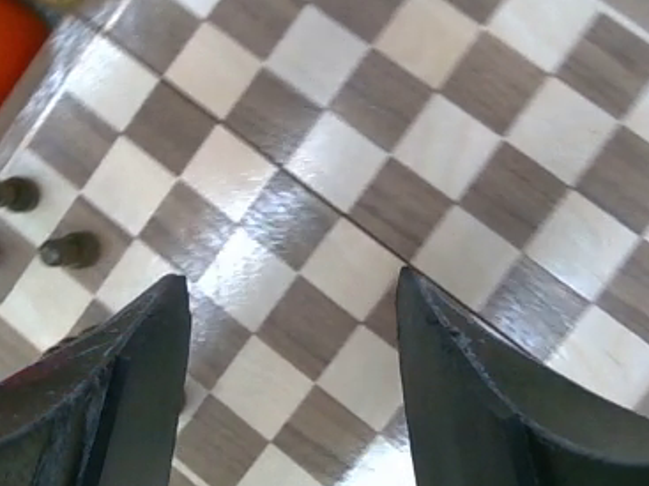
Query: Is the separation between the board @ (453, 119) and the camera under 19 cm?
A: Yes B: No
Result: B
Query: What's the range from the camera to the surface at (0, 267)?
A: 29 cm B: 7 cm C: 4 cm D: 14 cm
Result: A
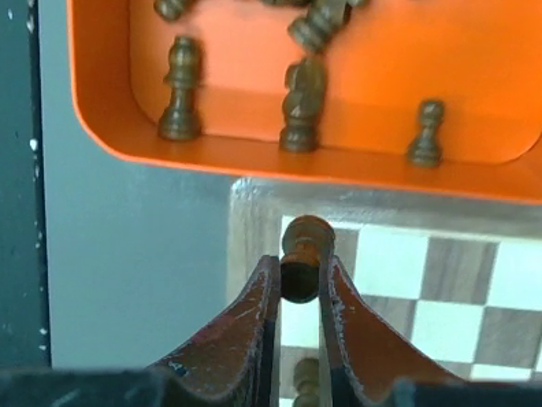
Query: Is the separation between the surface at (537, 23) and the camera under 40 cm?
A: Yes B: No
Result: A
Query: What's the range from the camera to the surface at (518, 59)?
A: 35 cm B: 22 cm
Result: B
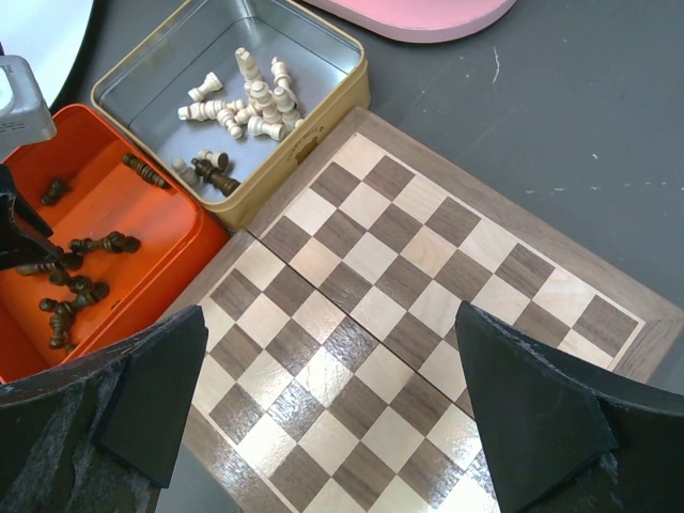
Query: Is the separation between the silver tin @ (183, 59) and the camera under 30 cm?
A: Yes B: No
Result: B
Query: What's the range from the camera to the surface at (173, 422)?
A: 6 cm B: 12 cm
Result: B
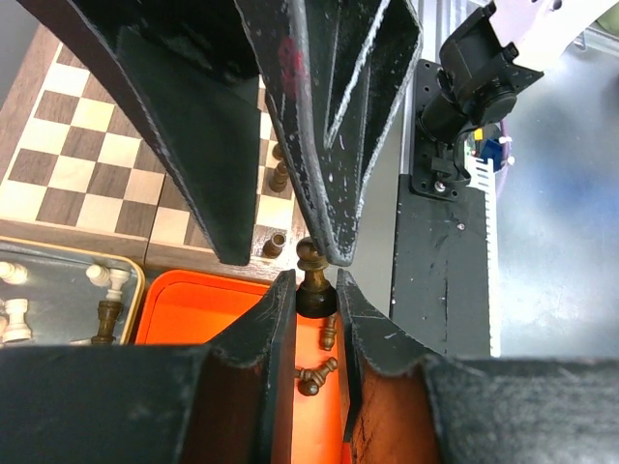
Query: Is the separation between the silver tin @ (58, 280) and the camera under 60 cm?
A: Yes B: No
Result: A
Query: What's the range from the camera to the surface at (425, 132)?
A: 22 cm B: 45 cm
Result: B
